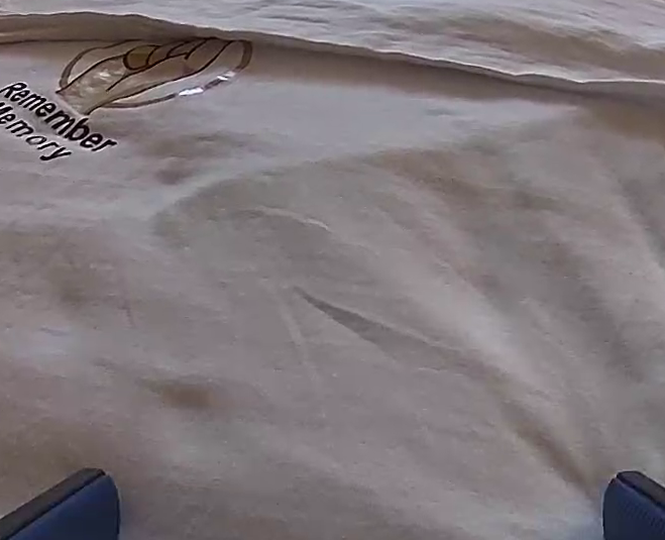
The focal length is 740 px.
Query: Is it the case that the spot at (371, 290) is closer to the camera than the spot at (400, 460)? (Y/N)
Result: N.
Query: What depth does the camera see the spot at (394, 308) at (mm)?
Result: ~182 millimeters.
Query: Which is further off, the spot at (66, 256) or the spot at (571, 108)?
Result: The spot at (571, 108).
